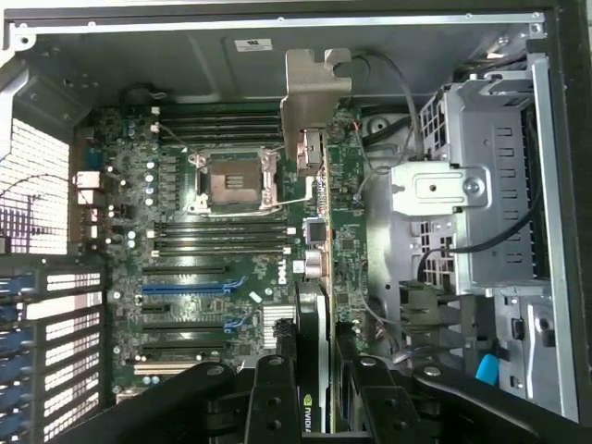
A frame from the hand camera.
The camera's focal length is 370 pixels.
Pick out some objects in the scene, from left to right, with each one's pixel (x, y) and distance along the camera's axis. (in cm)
- green motherboard: [207, 227]; 39.8 cm
- blue PCIe slot: [210, 288]; 39.3 cm
- black cable: [376, 137]; 41.9 cm
- black cable: [384, 108]; 42.4 cm
- black cable: [402, 81]; 32.5 cm
- blue plastic tab: [487, 371]; 29.2 cm
- black cable: [526, 217]; 28.0 cm

